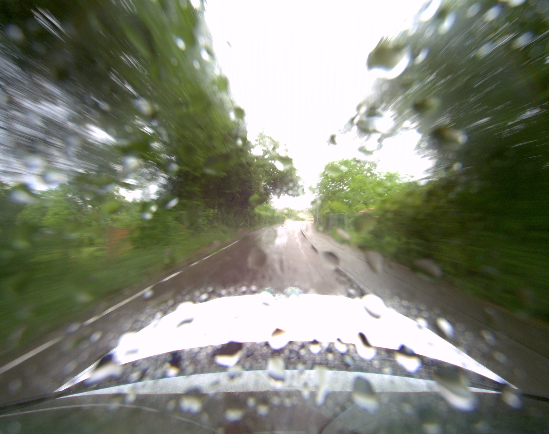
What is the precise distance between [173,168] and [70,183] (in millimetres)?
3534

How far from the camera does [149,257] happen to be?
5.20m

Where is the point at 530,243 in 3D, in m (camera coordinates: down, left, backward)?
(0.36, -3.37, -2.75)

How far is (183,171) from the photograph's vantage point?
681 cm

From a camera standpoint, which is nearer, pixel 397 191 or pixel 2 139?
pixel 2 139

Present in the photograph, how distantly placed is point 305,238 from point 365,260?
7.49 m

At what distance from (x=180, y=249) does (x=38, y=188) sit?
2.98m

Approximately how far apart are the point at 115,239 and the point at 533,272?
8.02 m

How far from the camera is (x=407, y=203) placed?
565 centimetres

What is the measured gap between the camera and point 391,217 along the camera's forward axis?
6287 mm

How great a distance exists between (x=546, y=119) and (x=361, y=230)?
6610 mm

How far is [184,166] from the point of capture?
7290mm

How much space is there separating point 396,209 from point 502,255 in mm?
3070

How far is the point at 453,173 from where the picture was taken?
4190 millimetres

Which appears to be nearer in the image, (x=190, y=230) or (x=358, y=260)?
(x=358, y=260)

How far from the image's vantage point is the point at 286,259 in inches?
286

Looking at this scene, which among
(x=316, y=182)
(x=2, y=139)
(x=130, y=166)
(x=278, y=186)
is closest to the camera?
(x=2, y=139)

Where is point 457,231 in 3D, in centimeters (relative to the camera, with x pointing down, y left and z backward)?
(30, -347, -398)

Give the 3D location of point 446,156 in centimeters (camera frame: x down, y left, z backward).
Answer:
(-102, -294, -359)

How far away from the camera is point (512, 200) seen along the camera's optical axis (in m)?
2.91

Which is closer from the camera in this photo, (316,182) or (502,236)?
(502,236)

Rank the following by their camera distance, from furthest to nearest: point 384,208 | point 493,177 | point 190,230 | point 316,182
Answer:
point 316,182
point 190,230
point 384,208
point 493,177

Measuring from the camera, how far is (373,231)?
27.8 ft
